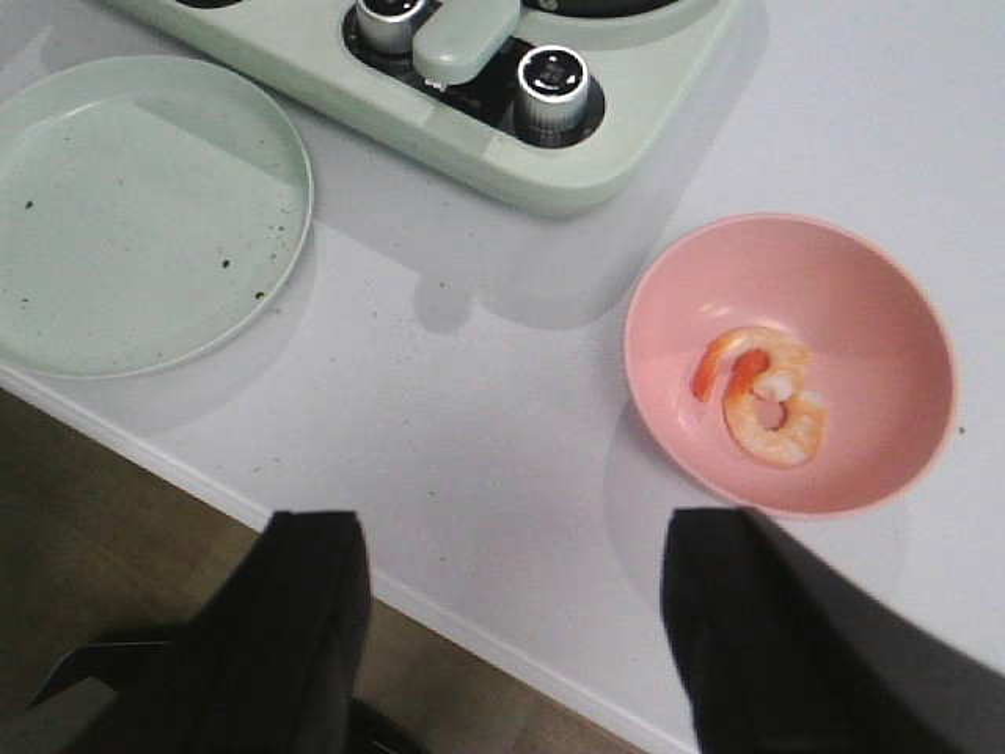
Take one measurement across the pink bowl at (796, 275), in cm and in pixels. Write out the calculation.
Actual span ≈ 12.8 cm
Opposite edges: (790, 215), (790, 512)
Span in the image = 512 - 215 = 297 px
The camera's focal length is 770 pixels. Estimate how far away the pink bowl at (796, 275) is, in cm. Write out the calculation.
Depth = focal length · actual span / span in the image = 770 · 12.8 / 297 = 33.2 cm
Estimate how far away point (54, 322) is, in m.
0.372
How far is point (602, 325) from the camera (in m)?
0.385
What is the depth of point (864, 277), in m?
0.343
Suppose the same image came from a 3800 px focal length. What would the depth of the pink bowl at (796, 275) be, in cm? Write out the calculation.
Depth = focal length · actual span / span in the image = 3800 · 12.8 / 297 = 163.8 cm
